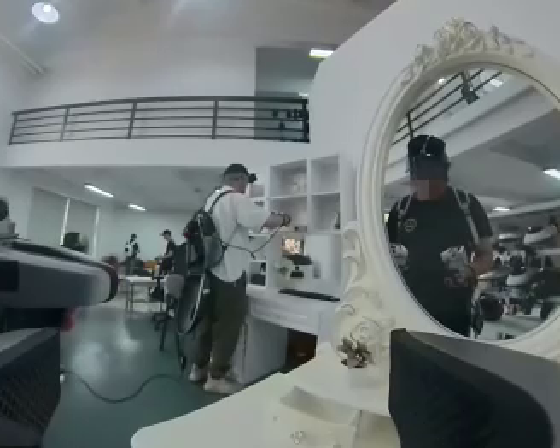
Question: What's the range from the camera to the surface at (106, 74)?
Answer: About 11.5 feet.

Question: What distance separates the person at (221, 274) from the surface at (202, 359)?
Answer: About 2.4 feet.

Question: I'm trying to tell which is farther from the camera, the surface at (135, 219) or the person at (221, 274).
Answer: The surface at (135, 219).

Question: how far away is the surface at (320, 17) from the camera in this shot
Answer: About 13.0 feet.

